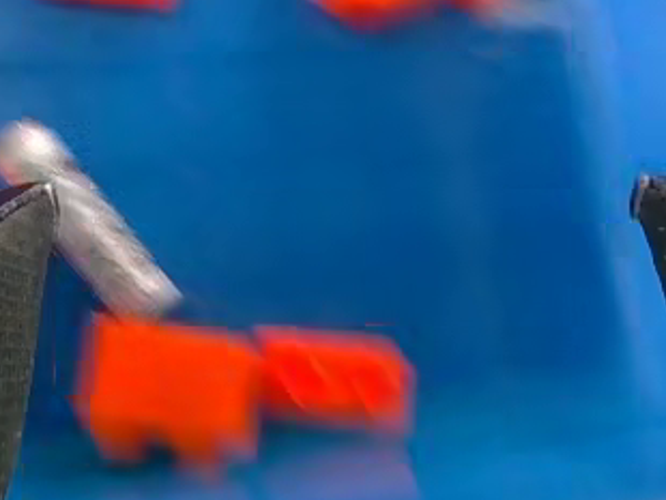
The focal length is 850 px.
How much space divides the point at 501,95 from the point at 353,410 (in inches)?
3.15

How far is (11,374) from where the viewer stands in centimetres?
8.6

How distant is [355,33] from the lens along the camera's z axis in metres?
0.191

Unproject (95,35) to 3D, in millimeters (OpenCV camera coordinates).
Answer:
(-51, -46, 176)

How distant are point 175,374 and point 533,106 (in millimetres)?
103

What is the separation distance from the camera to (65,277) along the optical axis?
167mm

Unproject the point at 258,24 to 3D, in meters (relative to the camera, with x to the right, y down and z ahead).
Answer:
(-0.016, -0.050, 0.185)

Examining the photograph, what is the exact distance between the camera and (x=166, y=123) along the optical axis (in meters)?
0.178

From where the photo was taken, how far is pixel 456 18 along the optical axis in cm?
19.7

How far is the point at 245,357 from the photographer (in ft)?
0.528

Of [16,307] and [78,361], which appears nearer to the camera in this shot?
[16,307]

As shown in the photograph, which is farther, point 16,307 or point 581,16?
point 581,16

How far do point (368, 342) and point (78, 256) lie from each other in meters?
0.062

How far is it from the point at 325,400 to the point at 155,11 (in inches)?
3.53

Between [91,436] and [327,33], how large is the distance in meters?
0.100

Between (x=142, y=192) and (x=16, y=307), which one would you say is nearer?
(x=16, y=307)

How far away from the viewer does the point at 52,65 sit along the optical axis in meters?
0.173

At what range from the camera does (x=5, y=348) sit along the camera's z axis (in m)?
0.084

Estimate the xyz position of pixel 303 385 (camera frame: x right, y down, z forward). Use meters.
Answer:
(-0.006, 0.026, 0.167)

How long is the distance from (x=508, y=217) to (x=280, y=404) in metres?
0.067

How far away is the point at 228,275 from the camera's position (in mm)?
177
